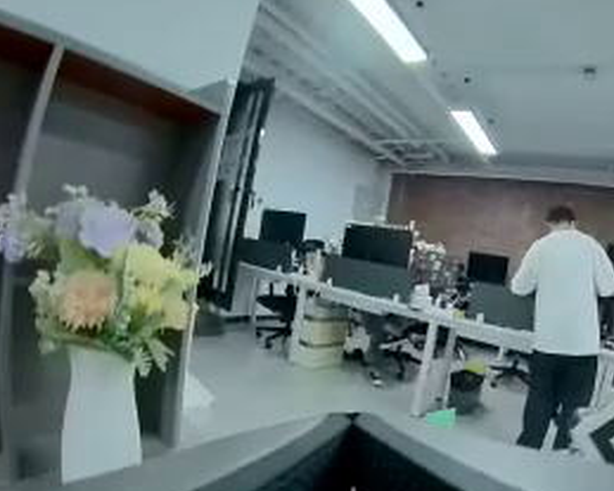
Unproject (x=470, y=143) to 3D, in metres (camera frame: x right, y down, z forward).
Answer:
(2.228, -1.415, 4.479)

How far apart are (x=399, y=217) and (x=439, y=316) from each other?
3282 mm

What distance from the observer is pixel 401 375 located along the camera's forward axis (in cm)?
312.6

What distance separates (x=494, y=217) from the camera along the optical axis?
184.02 inches

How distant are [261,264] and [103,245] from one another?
318.4 cm

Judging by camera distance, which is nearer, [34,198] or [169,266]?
[169,266]

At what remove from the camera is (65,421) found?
334 mm

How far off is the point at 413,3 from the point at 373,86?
4.533 feet

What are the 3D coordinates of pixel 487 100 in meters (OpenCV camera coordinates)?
(1.899, -1.562, 3.357)

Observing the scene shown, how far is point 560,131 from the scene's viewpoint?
137.72 inches

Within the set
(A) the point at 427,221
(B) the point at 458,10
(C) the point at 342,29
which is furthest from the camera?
(A) the point at 427,221

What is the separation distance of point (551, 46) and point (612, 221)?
2917 millimetres

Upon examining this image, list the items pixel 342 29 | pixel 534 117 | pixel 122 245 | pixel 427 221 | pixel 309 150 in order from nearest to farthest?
pixel 122 245
pixel 342 29
pixel 534 117
pixel 309 150
pixel 427 221

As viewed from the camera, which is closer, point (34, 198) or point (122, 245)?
point (122, 245)

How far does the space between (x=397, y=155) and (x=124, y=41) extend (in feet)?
16.514

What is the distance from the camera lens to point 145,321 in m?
0.344

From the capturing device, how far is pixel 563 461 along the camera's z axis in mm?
63

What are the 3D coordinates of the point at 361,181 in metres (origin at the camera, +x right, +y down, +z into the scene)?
(0.808, -0.965, 5.251)

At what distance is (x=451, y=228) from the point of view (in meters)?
5.008

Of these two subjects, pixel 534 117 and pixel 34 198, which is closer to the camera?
pixel 34 198

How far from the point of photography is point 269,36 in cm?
310.2

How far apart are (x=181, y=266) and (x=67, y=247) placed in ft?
0.401

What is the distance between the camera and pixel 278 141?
4.228 metres
